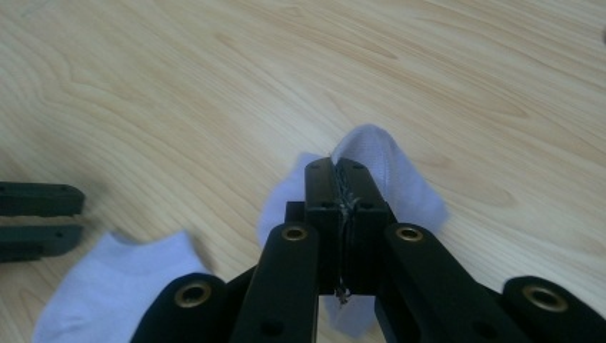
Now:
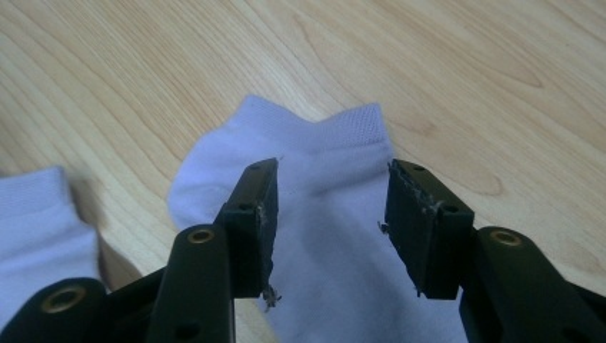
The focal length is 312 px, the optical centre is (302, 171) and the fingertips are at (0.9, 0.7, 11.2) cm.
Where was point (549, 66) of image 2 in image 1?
[530, 100]
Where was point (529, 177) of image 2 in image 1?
[532, 187]
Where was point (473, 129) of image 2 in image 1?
[480, 156]
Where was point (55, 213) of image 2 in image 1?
[187, 264]
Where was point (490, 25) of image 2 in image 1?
[477, 75]
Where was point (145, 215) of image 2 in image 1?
[245, 258]
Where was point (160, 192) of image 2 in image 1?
[252, 239]
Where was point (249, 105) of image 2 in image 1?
[304, 160]
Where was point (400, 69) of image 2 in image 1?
[414, 120]
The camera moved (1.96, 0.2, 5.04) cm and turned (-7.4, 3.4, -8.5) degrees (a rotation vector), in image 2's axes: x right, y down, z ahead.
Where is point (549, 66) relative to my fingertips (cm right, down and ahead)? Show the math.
Match in image 1: (530, 100)
Lens distortion: small
With the camera's turn undone = (530, 100) rotated by (7.4, -3.4, 8.5) degrees = (520, 94)
Parallax in x = 520 − 549 = -29 px
Pixels from centre = 520 − 302 = 218 px
Depth = (focal length × move right − pixels from centre × move ahead) / parallax = (312 × 1.96 − 218 × 5.04) / (-29) = (611.52 − 1098.72) / (-29) = -487.2 / (-29) = 16.8 cm
Right of the camera ≈ 13.5 cm
Down from the camera ≈ -5.7 cm
Offset = (right, down, depth) − fingertips = (13.5, -5.7, 16.8) − (0.9, 0.7, 11.2) = (12.6, -6.4, 5.6) cm
Between the fingers? no
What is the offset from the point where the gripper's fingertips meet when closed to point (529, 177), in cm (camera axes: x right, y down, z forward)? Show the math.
Match in image 1: (532, 187)
Lens distortion: small
With the camera's turn undone = (532, 187) rotated by (7.4, -3.4, 8.5) degrees = (502, 178)
Parallax in x = 502 − 529 = -27 px
Pixels from centre = 502 − 302 = 200 px
Depth = (focal length × move right − pixels from centre × move ahead) / parallax = (312 × 1.96 − 200 × 5.04) / (-27) = (611.52 − 1008) / (-27) = -396.48 / (-27) = 14.7 cm
Right of the camera = (x − centre x) × depth / focal length = (529 − 302) × 14.7 / 312 = 10.7 cm
Down from the camera = (y − centre y) × depth / focal length = (177 − 171) × 14.7 / 312 = 0.3 cm
Offset = (right, down, depth) − fingertips = (10.7, 0.3, 14.7) − (0.9, 0.7, 11.2) = (9.8, -0.4, 3.5) cm
Between the fingers? no
